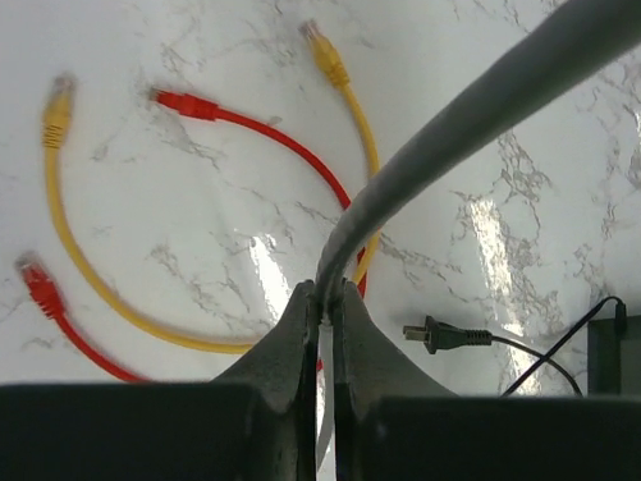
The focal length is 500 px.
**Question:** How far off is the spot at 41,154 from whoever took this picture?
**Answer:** about 31.9 centimetres

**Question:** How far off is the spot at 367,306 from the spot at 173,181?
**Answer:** about 15.2 centimetres

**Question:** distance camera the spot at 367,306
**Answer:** about 34.0 centimetres

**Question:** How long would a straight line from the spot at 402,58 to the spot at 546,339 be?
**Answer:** about 21.6 centimetres

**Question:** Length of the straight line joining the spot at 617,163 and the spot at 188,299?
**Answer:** about 30.0 centimetres

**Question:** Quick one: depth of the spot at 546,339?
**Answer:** about 34.7 centimetres

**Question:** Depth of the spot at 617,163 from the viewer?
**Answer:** about 32.6 centimetres

